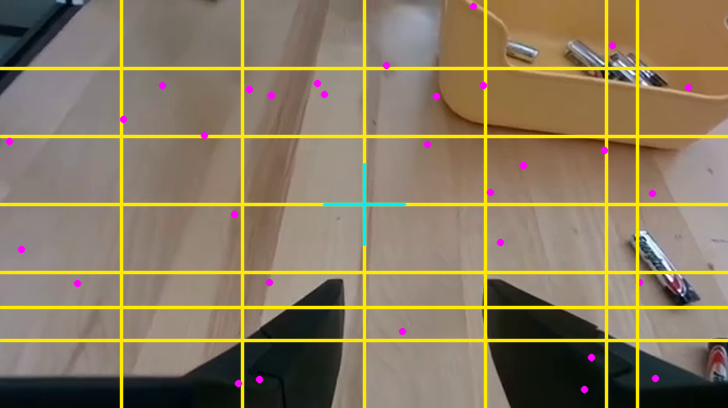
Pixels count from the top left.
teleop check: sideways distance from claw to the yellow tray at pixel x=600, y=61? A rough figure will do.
right by 16 centimeters
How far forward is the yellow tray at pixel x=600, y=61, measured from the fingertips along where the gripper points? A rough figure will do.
23 centimeters
